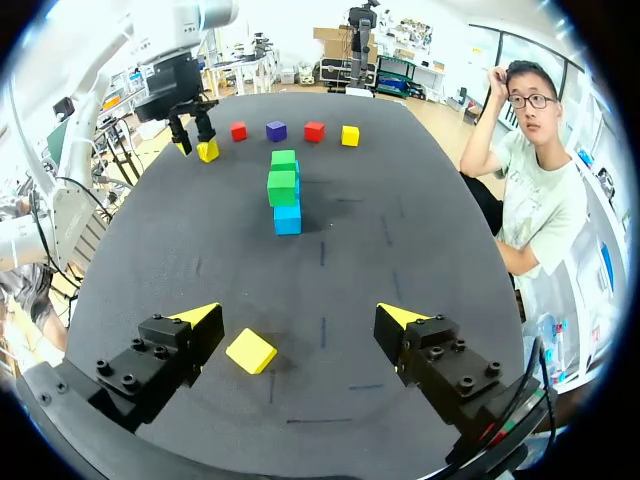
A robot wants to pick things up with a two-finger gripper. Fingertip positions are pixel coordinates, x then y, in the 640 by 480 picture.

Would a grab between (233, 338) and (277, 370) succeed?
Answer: Yes

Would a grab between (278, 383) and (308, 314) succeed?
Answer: No

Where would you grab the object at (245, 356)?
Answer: [[234, 335], [279, 370]]

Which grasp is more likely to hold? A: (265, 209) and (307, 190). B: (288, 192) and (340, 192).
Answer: A

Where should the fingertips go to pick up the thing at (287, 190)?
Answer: [[262, 203], [308, 200]]

